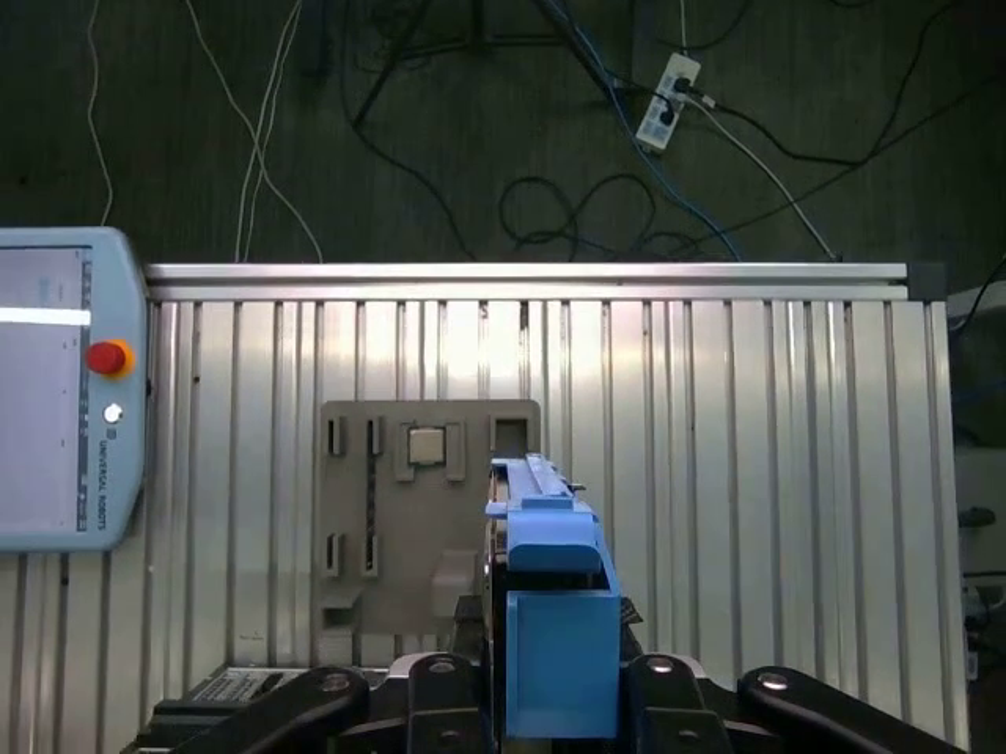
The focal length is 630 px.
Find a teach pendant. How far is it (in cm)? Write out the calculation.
Position in the image: (65, 391)
Edges: (74, 228), (74, 550)
Size in the image = 550 - 228 = 322 px
Physical size ~ 29.5 cm
Depth = focal length * physical size / size in the image = 630 * 29.5 / 322 = 57.7 cm
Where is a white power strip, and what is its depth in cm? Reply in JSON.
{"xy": [673, 95], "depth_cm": 146.7}
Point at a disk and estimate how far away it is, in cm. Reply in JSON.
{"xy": [554, 613], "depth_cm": 11.2}
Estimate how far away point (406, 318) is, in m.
0.610
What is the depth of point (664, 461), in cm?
60.1
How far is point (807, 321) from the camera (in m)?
0.612
